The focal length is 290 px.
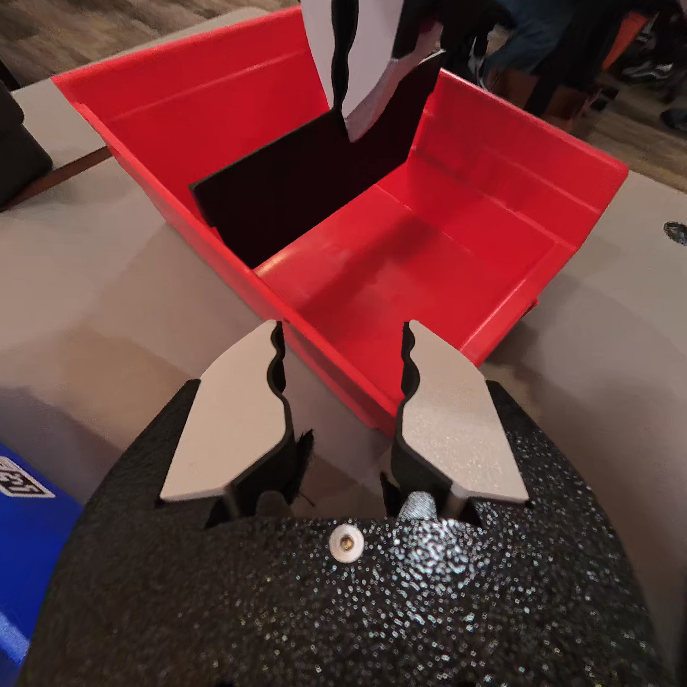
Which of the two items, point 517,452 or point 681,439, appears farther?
point 681,439

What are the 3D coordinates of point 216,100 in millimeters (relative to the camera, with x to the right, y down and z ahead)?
(-104, -199, 236)

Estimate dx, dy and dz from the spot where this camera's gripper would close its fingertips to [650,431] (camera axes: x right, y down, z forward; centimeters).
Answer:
(22.4, 7.4, 6.7)

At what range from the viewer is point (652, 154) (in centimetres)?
166.6

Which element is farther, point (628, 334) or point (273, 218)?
point (628, 334)

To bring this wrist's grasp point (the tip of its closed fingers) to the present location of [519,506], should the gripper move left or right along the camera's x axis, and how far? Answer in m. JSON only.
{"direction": "right", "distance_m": 0.036}

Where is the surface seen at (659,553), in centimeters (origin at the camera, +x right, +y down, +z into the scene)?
(19.4, 12.9, 17.7)

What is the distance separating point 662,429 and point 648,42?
131.74 inches

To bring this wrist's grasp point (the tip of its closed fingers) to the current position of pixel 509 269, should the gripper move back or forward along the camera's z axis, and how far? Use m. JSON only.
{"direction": "forward", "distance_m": 0.108}

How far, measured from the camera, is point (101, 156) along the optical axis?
0.30 meters

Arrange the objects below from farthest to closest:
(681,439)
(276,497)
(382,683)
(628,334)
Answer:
(628,334)
(681,439)
(276,497)
(382,683)

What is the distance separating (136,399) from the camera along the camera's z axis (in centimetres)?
19.6

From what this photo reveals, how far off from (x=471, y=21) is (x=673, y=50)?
3264mm

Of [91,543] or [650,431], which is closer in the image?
[91,543]

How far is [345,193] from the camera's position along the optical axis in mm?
214

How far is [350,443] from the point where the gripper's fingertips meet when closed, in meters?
0.09

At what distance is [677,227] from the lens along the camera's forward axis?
307 mm

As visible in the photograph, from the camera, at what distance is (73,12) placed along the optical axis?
1.90 meters

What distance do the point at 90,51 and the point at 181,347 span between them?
2669mm

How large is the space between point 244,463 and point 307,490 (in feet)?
0.43

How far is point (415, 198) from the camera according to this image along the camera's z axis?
0.28 metres

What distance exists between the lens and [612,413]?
0.21m

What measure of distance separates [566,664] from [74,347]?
0.28 meters

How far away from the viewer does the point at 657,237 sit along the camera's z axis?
0.982 ft

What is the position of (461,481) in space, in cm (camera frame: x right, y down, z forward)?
(2.6, 3.0, 6.3)

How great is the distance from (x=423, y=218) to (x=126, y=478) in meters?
0.30

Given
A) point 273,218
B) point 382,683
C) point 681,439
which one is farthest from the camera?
point 681,439
